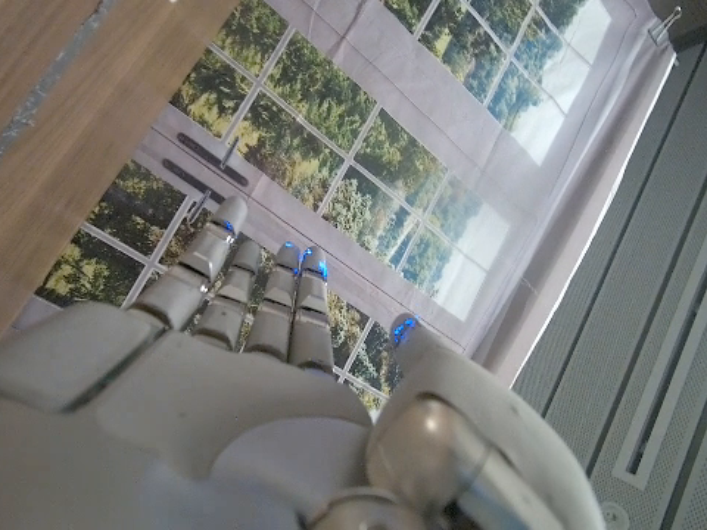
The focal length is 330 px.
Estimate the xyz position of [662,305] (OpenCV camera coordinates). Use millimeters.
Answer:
(1090, 138, 1315)

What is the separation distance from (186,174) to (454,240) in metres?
0.537

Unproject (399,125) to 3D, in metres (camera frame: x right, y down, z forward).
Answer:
(0.086, -0.250, 0.667)

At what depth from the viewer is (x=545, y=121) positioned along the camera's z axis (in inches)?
32.23

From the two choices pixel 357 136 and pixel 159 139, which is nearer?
pixel 159 139

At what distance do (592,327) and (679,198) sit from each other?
2.005 ft

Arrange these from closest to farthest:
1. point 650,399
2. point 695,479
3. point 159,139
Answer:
point 159,139 < point 695,479 < point 650,399

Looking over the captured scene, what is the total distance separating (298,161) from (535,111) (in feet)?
1.857

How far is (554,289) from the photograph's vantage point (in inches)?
32.13

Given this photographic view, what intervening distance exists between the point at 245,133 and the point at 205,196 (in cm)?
12.0

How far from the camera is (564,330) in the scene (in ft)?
4.763

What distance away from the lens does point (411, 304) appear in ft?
2.292

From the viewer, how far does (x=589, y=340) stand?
1.380m

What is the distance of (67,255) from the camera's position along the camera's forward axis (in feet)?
1.442

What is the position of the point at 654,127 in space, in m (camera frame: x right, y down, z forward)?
(1.377, -0.585, 1.726)

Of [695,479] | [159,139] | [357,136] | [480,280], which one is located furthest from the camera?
[695,479]

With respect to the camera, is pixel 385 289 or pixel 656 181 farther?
pixel 656 181

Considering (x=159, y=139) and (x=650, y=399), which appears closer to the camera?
(x=159, y=139)

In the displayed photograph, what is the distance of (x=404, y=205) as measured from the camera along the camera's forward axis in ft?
2.229

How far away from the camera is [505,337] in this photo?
2.566 feet

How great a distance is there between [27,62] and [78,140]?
13.0 centimetres

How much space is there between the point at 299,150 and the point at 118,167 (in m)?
0.287

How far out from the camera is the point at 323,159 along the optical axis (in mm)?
607
